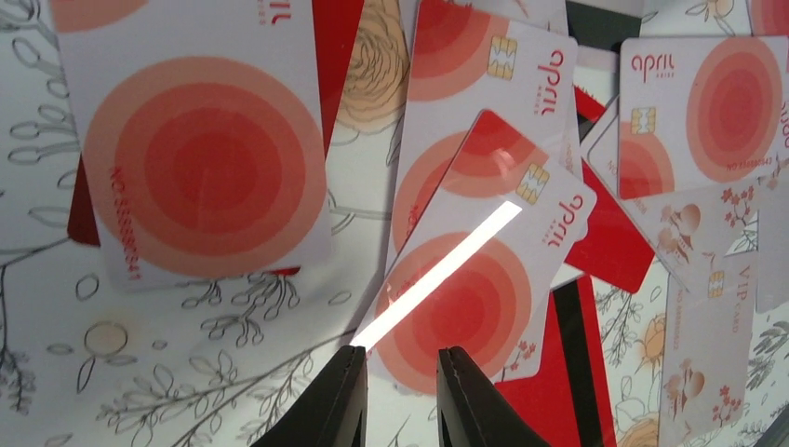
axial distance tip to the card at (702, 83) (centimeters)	8.4
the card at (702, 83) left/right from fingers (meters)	right by 0.110
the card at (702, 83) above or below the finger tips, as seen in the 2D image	above
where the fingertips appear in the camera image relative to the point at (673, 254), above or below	below
